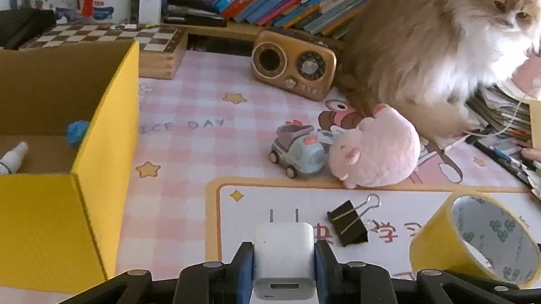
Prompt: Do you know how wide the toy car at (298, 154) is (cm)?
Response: 6.1 centimeters

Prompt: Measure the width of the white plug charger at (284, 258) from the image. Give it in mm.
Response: 22 millimeters

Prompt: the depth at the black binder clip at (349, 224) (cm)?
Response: 31.3 centimeters

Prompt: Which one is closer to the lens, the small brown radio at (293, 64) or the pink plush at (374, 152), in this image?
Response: the pink plush

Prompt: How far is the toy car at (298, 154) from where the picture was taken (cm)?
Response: 35.8 centimeters

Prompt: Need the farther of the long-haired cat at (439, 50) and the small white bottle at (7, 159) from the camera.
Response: the long-haired cat

